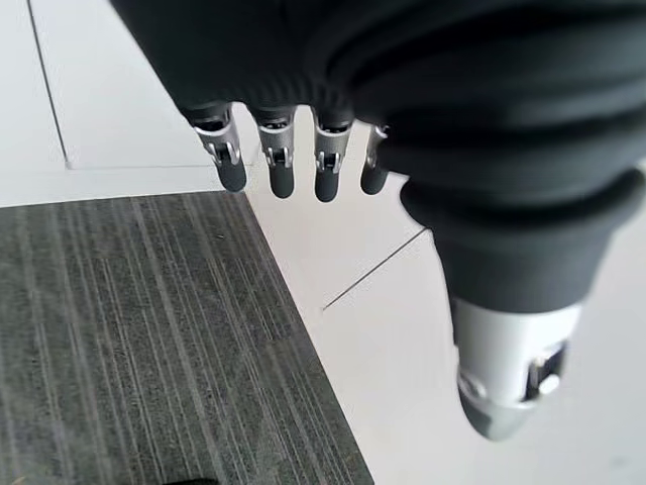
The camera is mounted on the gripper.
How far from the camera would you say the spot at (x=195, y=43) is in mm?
64 mm
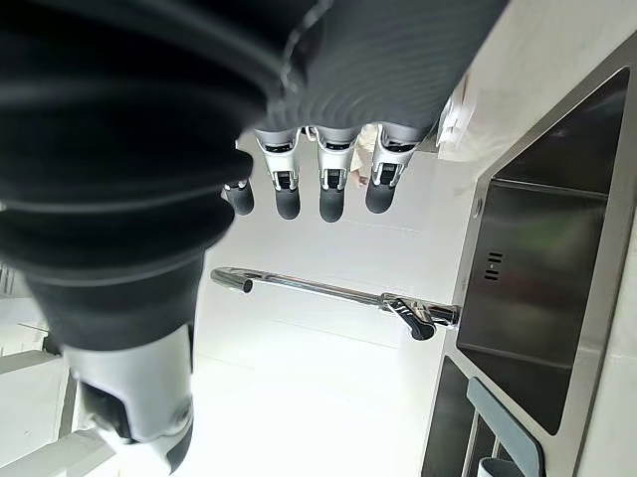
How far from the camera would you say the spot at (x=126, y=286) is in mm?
50 mm
